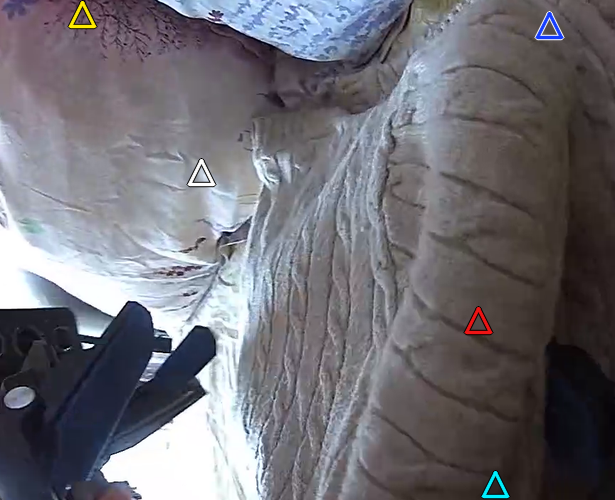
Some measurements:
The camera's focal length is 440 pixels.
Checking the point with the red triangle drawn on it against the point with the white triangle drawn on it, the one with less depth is the point with the red triangle drawn on it.
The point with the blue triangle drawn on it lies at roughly 9.0cm from the camera.
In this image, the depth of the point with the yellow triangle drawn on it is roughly 22.2cm.
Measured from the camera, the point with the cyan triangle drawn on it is 7.2cm away.
